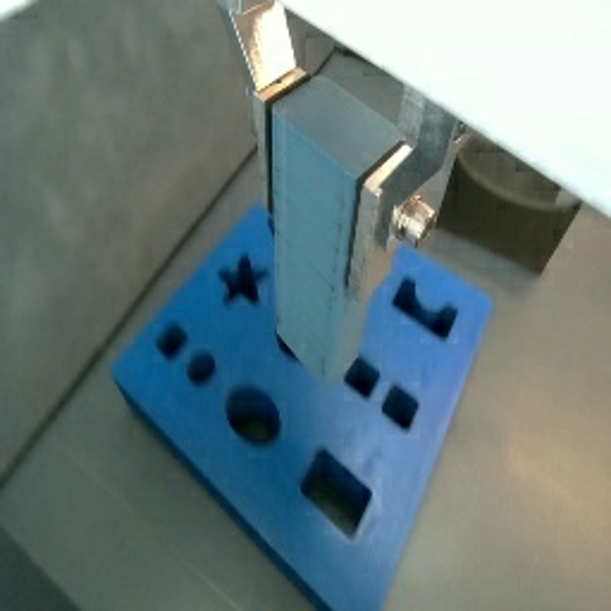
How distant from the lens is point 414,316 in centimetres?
33.4

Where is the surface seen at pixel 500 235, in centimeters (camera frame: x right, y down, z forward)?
(21.8, -5.9, 40.1)

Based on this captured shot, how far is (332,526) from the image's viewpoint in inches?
9.33

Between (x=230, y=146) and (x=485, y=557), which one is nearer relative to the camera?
(x=485, y=557)

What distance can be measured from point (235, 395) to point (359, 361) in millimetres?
99

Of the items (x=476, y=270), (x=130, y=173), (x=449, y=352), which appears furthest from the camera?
(x=476, y=270)

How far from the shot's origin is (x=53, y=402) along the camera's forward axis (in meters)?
0.320

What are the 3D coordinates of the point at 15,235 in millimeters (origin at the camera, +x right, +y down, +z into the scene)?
(-238, -46, 311)

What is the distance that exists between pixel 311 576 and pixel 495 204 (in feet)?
1.066

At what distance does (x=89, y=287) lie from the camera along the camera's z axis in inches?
13.65

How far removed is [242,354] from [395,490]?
0.135 metres

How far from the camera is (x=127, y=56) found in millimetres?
386

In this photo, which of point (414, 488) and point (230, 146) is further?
point (230, 146)

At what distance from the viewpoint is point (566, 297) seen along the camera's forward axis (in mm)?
389

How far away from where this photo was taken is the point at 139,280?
379 millimetres

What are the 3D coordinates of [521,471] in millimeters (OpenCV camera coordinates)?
(183, 101, 304)

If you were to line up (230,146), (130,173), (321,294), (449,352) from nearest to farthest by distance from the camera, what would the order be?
(321,294) < (449,352) < (130,173) < (230,146)

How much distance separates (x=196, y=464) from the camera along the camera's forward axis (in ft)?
0.835

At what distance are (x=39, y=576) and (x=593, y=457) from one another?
43.4cm

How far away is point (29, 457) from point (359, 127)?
33.4cm

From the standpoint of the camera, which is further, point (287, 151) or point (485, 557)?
point (485, 557)

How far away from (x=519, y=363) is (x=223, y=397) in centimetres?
27.5

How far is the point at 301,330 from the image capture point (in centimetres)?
17.7
